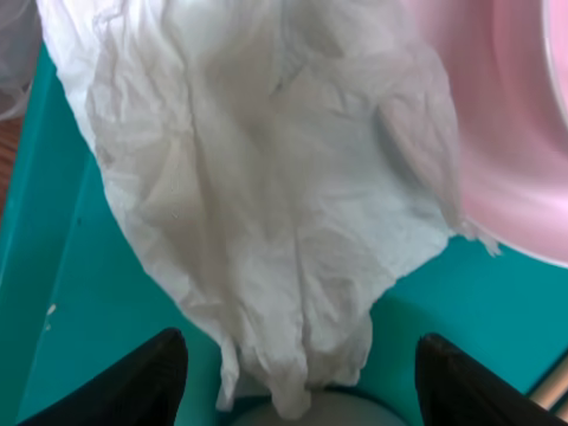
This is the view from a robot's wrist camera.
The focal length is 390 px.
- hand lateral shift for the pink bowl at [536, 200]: right 0.079m
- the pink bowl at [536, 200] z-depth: 0.128m
